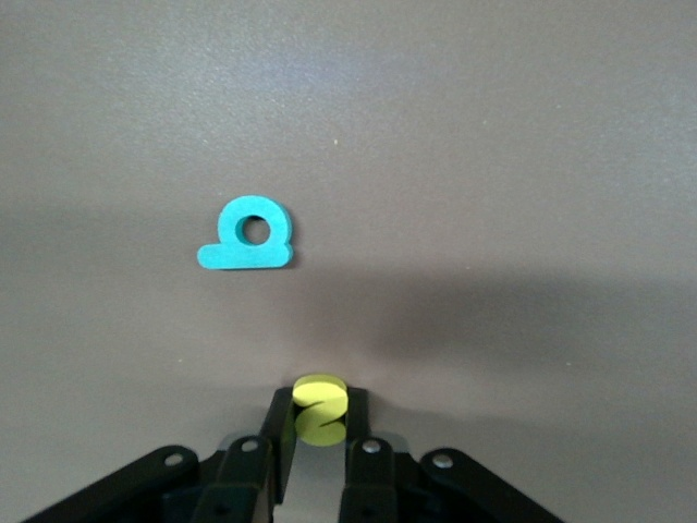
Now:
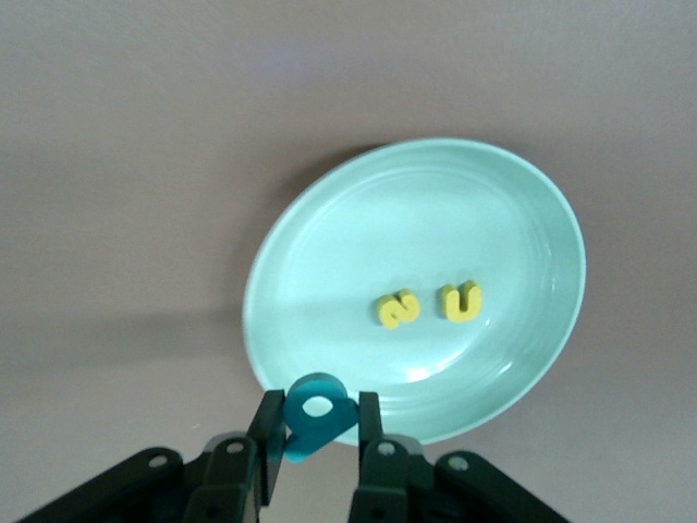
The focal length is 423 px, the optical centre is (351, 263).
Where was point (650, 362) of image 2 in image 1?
out of view
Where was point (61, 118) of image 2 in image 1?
[651, 189]
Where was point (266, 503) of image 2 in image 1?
on the gripper
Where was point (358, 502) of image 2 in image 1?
on the gripper
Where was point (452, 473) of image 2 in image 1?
on the gripper
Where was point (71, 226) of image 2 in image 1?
[591, 333]
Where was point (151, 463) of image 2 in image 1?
on the gripper
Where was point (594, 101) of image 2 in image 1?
out of view
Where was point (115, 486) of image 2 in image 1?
on the gripper
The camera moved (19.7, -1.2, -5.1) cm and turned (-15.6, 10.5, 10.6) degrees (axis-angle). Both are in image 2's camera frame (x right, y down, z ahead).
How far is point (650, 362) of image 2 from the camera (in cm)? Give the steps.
Match in image 1: out of view, so can't triangulate
Depth ~ 31.7 cm
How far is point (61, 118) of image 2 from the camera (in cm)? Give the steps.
Match in image 1: (651, 189)
Lens distortion: small
Without the rotation = (651, 189) rotated by (15.6, -10.5, -10.6) degrees = (542, 28)
Shift in x = 542 - 61 = 481 px
Pixels from centre = 542 - 351 = 191 px
Depth = (focal length * move right - pixels from centre * move ahead) / shift = (423 * 19.7 - 191 * (-5.1)) / 481 = (8333.1 - (-974.1)) / 481 = 9307.2 / 481 = 19.3 cm
